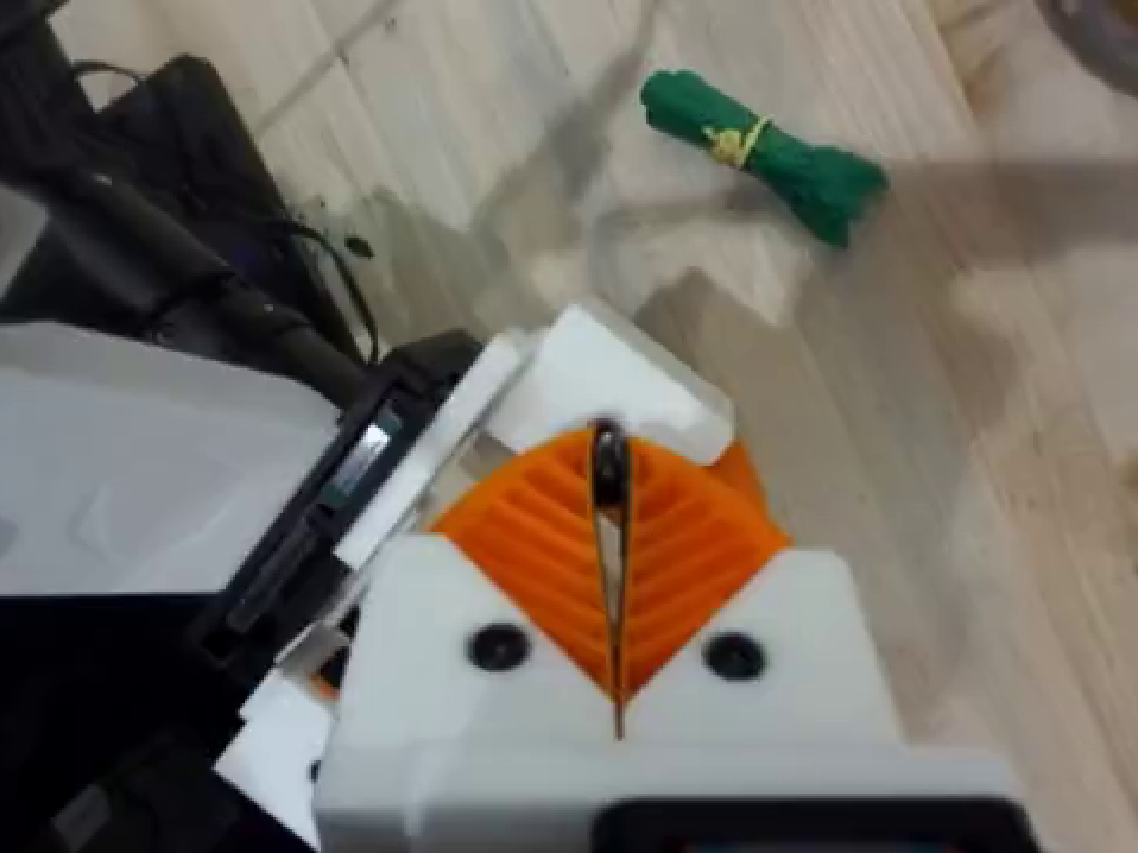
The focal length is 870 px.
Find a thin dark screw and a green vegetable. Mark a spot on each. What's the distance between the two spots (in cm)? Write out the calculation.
Thin dark screw: pixel (609, 471), depth ~ 18.1 cm
Green vegetable: pixel (759, 148), depth ~ 33.8 cm
Offset in the image plane ~ 13.0 cm
Depth offset = 33.8 - 18.1 = 15.7 cm
Distance = sqrt(offset in the image plane**2 + depth offset**2) = sqrt(13.0**2 + 15.7**2) = 20.4 cm
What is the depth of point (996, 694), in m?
0.389
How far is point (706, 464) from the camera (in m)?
0.220
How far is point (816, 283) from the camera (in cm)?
36.5
